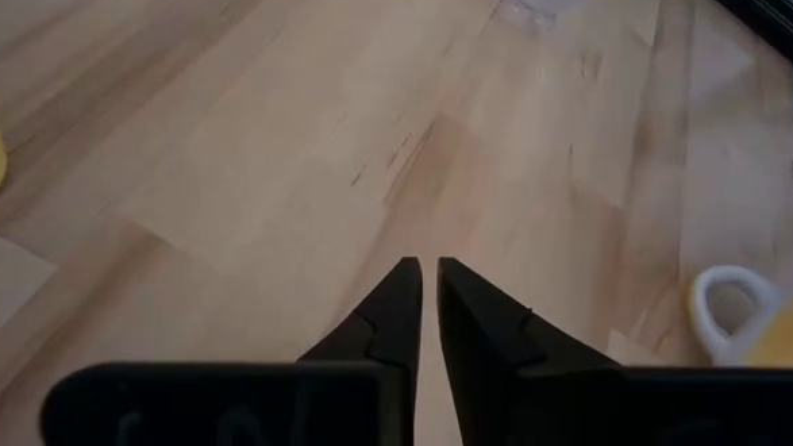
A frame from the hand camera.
Q1. Which way, left or right, would I slide the gripper in a photo edit to move it away from the white handle at x=735, y=276?
A1. left

Q2. If this photo were rotated 90 degrees clockwise, would the white handle at x=735, y=276 end up nearer the bottom or top?
A2. bottom

